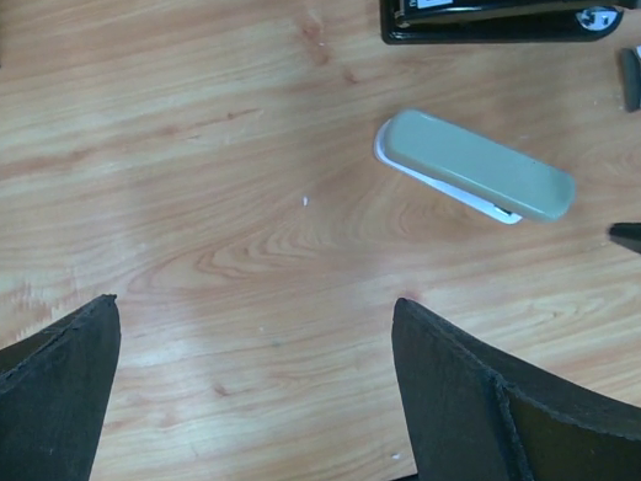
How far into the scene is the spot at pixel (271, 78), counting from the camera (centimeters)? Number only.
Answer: 31.9
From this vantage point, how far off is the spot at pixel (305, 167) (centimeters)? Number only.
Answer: 32.7
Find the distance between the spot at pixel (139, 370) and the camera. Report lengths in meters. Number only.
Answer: 0.315
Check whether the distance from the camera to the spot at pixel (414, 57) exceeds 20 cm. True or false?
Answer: True
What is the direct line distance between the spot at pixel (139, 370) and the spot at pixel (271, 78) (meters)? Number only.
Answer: 0.195
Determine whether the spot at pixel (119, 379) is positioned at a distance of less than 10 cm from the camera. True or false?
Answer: False
